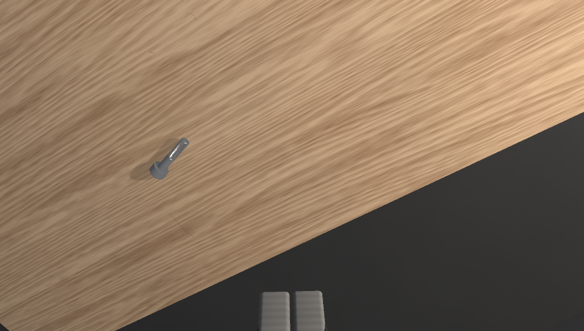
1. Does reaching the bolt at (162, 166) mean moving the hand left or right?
left
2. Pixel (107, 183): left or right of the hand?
left
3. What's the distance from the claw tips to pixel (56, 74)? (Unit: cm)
roughly 23.3 centimeters
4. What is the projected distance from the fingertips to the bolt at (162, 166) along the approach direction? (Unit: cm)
roughly 17.1 centimeters
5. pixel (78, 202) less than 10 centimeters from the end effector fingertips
no
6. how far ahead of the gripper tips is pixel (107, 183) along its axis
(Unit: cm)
roughly 18.2 centimeters
